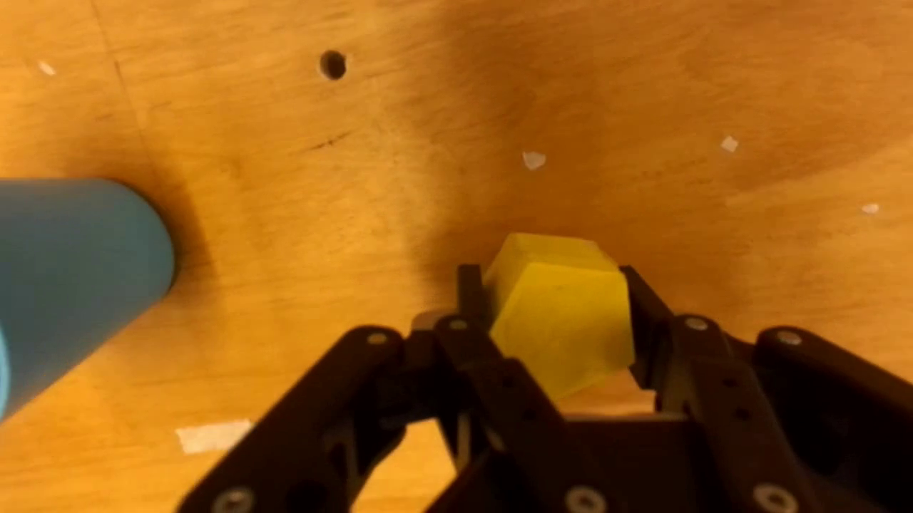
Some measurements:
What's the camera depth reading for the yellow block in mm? ~139 mm
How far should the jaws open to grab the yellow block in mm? ~37 mm
